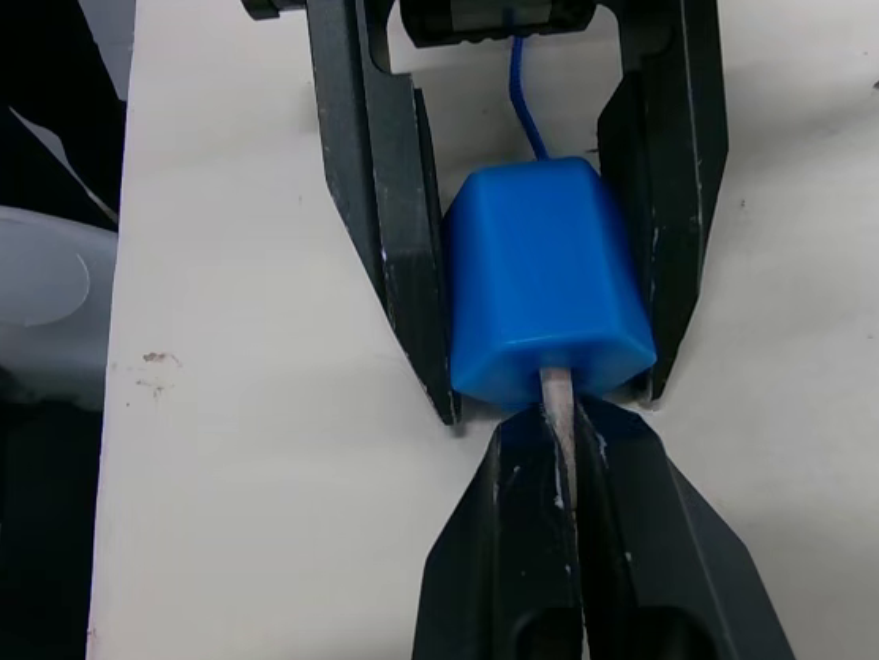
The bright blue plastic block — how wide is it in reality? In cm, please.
2.7 centimetres
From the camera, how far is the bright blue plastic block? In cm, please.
8.6 centimetres
